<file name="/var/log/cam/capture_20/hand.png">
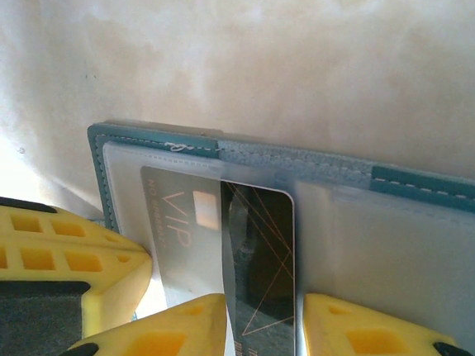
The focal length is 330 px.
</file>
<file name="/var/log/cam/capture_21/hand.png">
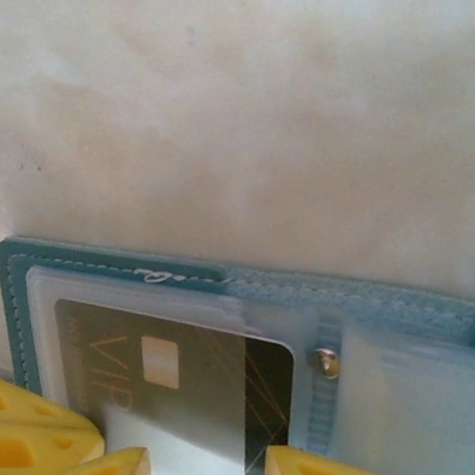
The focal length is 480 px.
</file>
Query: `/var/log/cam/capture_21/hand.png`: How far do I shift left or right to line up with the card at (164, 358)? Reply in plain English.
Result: Roughly 1 cm left.
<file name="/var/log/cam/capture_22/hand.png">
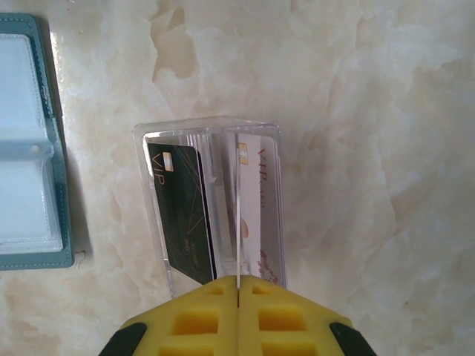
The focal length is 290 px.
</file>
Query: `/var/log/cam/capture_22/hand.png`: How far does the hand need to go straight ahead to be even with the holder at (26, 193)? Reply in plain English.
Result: Something like 9 cm.
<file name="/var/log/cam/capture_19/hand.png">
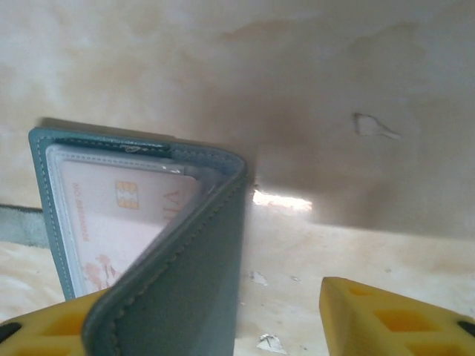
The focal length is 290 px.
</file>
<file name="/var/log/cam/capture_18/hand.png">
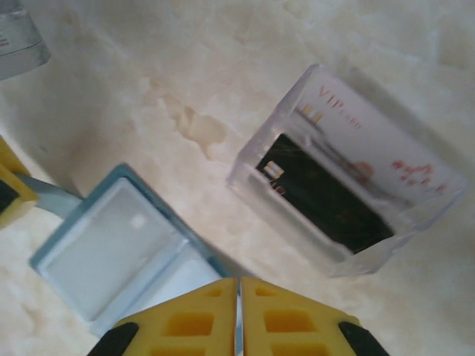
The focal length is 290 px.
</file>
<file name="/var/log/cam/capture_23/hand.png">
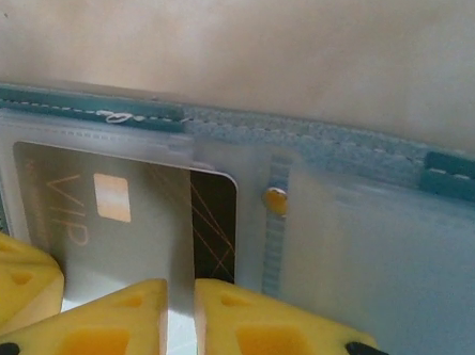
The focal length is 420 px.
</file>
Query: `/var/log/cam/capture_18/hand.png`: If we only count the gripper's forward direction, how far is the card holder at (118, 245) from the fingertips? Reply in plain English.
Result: About 10 cm.
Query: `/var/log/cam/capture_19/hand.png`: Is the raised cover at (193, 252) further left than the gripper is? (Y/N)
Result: Y
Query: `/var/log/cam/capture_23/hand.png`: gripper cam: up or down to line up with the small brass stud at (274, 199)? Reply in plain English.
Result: In the picture, up.
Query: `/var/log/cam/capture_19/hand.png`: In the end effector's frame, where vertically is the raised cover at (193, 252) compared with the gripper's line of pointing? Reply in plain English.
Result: Jog 2 cm up.
